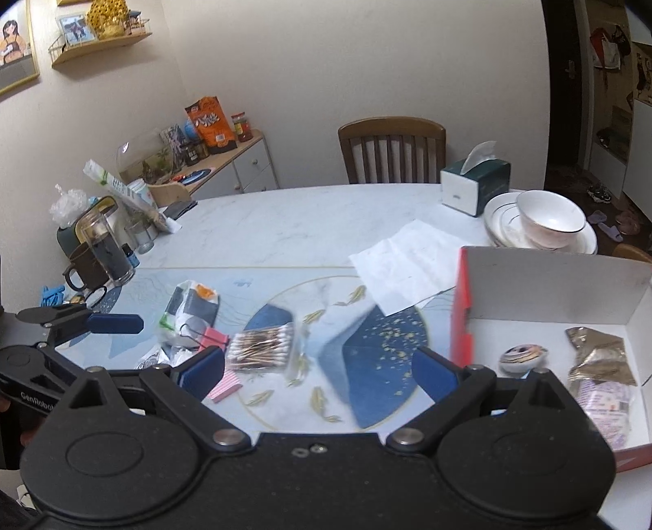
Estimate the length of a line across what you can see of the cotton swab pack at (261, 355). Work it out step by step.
Real size ≈ 5.5 cm
Edges: (260, 328), (262, 372)
Size in the image = sqrt((262 - 260)^2 + (372 - 328)^2) = 44 px
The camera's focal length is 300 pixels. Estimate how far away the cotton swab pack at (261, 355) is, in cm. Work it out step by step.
Depth = focal length * real size / size in the image = 300 * 5.5 / 44 = 37.5 cm
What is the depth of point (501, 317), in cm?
32.6
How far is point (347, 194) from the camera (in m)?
0.664
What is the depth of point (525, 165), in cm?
104.9
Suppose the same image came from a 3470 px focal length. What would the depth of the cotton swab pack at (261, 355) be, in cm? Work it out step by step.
Depth = focal length * real size / size in the image = 3470 * 5.5 / 44 = 433.8 cm
